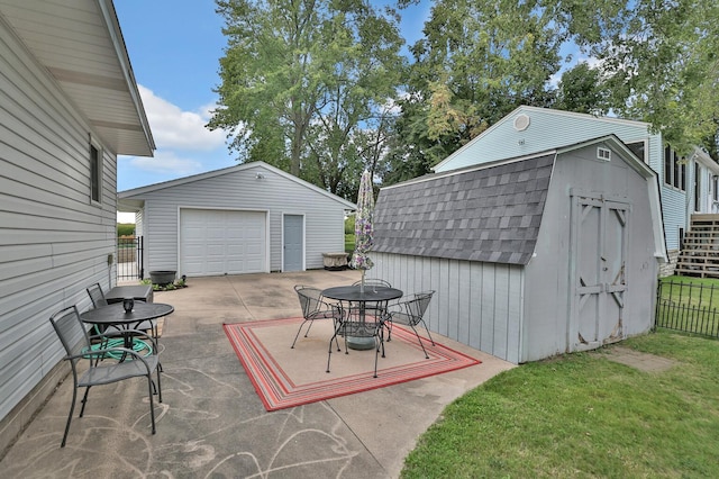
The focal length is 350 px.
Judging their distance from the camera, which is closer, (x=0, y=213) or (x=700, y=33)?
(x=0, y=213)

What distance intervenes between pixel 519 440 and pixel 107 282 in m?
7.02

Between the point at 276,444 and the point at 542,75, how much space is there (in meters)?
17.1

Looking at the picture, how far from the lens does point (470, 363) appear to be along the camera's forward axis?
406 cm

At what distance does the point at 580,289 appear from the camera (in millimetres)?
4551

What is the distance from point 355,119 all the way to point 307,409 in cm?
2044

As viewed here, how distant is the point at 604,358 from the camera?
4473mm

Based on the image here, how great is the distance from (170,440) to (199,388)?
0.85 metres

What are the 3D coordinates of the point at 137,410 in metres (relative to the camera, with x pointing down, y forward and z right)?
(1.43, 2.89, -1.85)

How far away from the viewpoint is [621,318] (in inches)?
204

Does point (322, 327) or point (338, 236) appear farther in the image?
point (338, 236)

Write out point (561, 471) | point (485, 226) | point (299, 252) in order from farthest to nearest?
1. point (299, 252)
2. point (485, 226)
3. point (561, 471)

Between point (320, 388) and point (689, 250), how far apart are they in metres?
15.6

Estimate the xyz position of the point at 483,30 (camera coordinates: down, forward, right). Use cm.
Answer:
(-908, 1507, 541)

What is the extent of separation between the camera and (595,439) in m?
2.62

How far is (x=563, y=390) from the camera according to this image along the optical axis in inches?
134

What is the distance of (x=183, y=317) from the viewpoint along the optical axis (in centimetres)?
603

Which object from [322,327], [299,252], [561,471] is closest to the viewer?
[561,471]

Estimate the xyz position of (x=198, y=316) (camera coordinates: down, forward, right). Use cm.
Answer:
(137, 614, -286)

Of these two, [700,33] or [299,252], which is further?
[299,252]

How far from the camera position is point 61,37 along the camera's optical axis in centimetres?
282

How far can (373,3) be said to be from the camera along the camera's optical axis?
20125mm

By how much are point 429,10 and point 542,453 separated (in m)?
23.1
